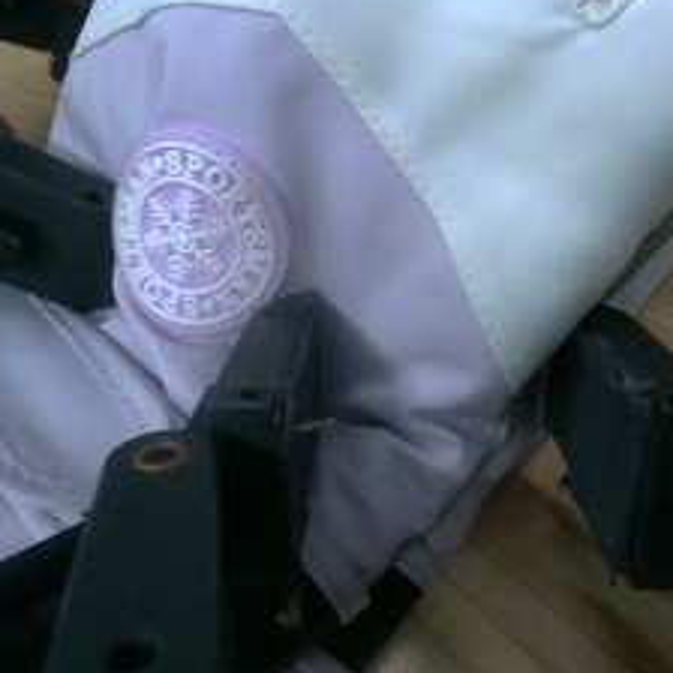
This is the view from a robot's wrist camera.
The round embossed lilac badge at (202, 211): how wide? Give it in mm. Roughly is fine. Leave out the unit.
26
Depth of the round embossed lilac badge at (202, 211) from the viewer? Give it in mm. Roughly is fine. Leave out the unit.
90
